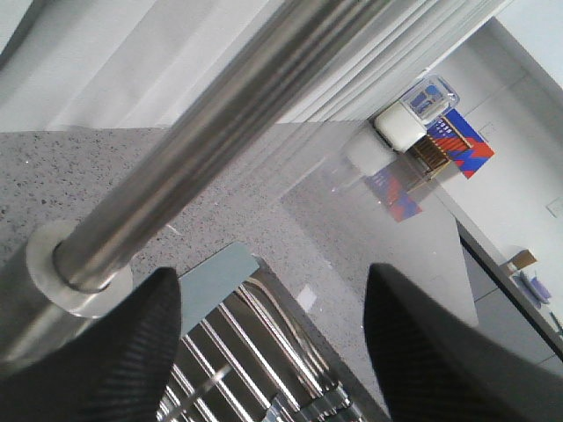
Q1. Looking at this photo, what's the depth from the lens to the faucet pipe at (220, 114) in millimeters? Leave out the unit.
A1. 131

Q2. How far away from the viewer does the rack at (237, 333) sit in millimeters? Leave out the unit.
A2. 379

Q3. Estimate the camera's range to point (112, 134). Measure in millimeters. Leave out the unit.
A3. 405

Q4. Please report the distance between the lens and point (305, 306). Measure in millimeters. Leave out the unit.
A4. 471

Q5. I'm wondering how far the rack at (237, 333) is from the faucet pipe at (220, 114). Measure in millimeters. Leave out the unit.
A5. 288

